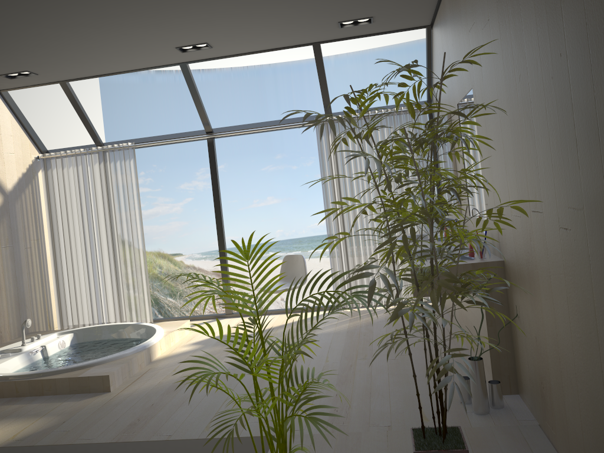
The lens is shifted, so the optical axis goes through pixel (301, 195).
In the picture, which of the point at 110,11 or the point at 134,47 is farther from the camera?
the point at 134,47

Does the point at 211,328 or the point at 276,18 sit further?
the point at 276,18

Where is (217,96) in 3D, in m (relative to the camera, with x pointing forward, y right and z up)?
(16.06, -2.59, 3.04)

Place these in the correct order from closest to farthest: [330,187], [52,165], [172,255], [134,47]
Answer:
[134,47]
[330,187]
[52,165]
[172,255]

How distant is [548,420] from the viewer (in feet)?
7.99

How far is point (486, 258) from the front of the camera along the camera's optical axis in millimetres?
3159

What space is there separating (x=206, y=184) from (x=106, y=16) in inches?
479

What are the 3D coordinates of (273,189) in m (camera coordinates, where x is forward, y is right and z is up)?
(16.18, -0.89, 0.17)

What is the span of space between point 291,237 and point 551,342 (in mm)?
13984

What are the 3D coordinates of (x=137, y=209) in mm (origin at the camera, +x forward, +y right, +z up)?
(5973, -1886, -166)

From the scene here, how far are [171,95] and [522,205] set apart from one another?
14.4 meters

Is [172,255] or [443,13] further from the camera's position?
[172,255]

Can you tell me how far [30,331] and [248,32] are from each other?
13.1 feet

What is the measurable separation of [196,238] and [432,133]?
1441 cm

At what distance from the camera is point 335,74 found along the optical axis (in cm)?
1600

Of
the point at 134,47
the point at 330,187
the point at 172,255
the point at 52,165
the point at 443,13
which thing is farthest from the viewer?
the point at 172,255

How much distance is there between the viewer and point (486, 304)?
180 cm

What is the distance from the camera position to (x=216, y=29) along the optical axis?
441cm

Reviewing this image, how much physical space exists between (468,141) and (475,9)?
4.46 ft

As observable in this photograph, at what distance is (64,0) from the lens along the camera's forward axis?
353 cm

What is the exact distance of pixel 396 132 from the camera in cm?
217

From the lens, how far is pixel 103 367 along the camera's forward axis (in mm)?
4024

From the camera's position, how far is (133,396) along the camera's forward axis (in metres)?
3.66
